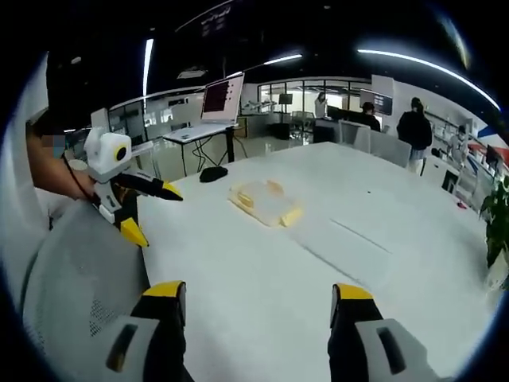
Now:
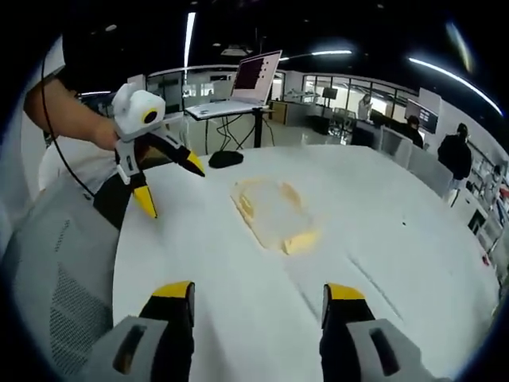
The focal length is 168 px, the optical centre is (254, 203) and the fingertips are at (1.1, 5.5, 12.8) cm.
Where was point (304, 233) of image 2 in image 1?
[293, 210]
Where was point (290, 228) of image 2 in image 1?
[282, 210]
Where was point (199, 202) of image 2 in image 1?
[198, 211]
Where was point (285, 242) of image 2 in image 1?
[283, 218]
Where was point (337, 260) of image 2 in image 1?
[324, 223]
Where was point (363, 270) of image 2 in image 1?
[345, 226]
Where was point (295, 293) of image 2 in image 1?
[300, 249]
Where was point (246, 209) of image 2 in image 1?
[246, 203]
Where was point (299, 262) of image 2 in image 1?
[296, 229]
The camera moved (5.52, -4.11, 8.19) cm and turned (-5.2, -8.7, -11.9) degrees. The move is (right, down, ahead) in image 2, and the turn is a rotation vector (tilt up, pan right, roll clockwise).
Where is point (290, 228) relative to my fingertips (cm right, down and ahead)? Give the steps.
Match in image 1: (282, 210)
Lens distortion: small
Without the rotation = (282, 210) rotated by (5.2, 8.7, 11.9) degrees = (308, 203)
Disparity in y = 203 - 228 = -25 px
Pixels from centre = 203 - 203 = 0 px
Depth = (focal length × move down - pixels from centre × move ahead) / disparity = (168 × (-4.11) - 0 × 8.19) / (-25) = (-690.48 - 0) / (-25) = -690.48 / (-25) = 27.6 cm
Right of the camera = (x - centre x) × depth / focal length = (290 - 254) × 27.6 / 168 = 5.9 cm
Down from the camera = (y - centre y) × depth / focal length = (228 - 203) × 27.6 / 168 = 4.1 cm
From the fingertips = (right, down, depth) - fingertips = (5.9, 4.1, 27.6) - (1.1, 5.5, 12.8) = (4.8, -1.4, 14.8) cm
Between the fingers? no
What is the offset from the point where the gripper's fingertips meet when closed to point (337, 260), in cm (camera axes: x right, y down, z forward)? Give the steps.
Match in image 1: (324, 223)
Lens distortion: too large to triangulate
Estimated depth ≈ 22.4 cm
Right of the camera ≈ 12.7 cm
Down from the camera ≈ 8.7 cm
From the fingertips = (right, down, depth) - fingertips = (12.7, 8.7, 22.4) - (1.1, 5.5, 12.8) = (11.6, 3.2, 9.6) cm
Between the fingers? no
